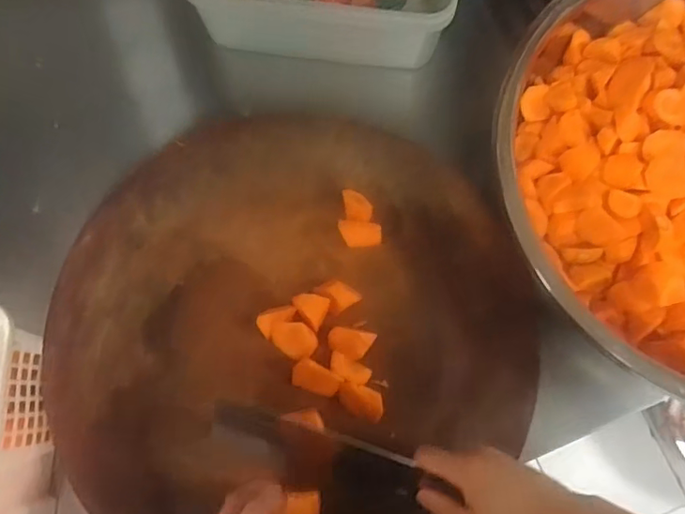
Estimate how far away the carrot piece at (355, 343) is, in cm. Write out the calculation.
Endpoints: (327, 335), (372, 345)
True size ≈ 4.5 cm
Size in pixels = √((372 - 327)² + (345 - 335)²) = 46 px
Focal length ≈ 530 px
Distance = focal length · true size / size in pixels = 530 · 4.5 / 46 = 51.8 cm
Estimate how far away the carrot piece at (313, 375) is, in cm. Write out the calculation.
Endpoints: (292, 368), (339, 388)
True size ≈ 4.9 cm
Size in pixels = √((339 - 292)² + (388 - 368)²) = 51 px
Distance = focal length · true size / size in pixels = 530 · 4.9 / 51 = 50.9 cm
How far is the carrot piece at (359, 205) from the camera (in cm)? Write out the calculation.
Endpoints: (357, 191), (357, 221)
True size ≈ 3.1 cm
Size in pixels = 221 - 191 = 30 px
Distance = focal length · true size / size in pixels = 530 · 3.1 / 30 = 54.8 cm
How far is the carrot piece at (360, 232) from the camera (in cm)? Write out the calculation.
Endpoints: (338, 229), (382, 233)
True size ≈ 4.5 cm
Size in pixels = √((382 - 338)² + (233 - 229)²) = 44 px
Distance = focal length · true size / size in pixels = 530 · 4.5 / 44 = 54.2 cm
